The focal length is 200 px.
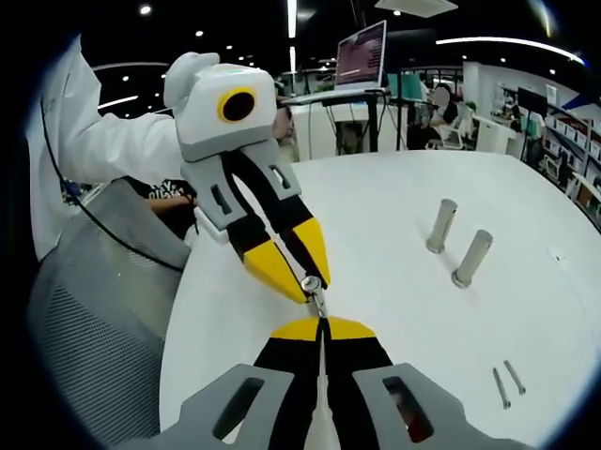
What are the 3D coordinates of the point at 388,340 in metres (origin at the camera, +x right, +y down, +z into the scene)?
(0.064, 0.095, 0.142)

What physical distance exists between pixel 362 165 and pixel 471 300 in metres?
0.364

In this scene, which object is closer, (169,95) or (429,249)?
(169,95)

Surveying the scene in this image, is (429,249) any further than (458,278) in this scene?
Yes

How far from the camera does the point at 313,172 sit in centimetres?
42.6

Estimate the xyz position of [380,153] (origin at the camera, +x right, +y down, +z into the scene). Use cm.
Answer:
(18.3, -20.7, 49.4)

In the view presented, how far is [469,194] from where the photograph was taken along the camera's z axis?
0.986 ft

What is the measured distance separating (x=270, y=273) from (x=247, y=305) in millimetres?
98

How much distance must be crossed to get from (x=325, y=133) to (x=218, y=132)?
1853 millimetres

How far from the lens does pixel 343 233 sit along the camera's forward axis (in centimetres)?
25.8

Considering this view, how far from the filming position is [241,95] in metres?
0.097

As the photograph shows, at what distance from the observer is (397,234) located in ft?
0.796

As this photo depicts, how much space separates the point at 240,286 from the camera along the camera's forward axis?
0.207 metres

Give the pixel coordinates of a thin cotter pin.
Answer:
[318, 304]

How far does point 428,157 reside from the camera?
46.1cm

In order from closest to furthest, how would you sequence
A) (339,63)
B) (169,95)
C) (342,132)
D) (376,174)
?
(169,95) → (376,174) → (339,63) → (342,132)

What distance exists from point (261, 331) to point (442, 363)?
16.6cm

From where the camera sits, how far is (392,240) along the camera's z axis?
9.30 inches
